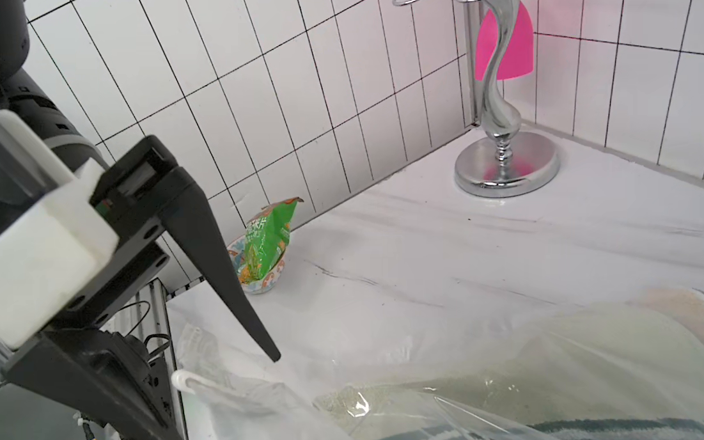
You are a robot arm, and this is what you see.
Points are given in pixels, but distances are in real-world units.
1. Any idea how far the spot at [515, 4] is from the spot at [613, 132]?
~10.3in
2. Any idea how far the spot at [662, 146] is from the spot at [491, 76]?
~9.9in
3. Any idea how far the spot at [435, 235] is from the spot at [615, 352]?
~11.0in
4. How far from the camera would you say the spot at [662, 146] is?
~27.2in
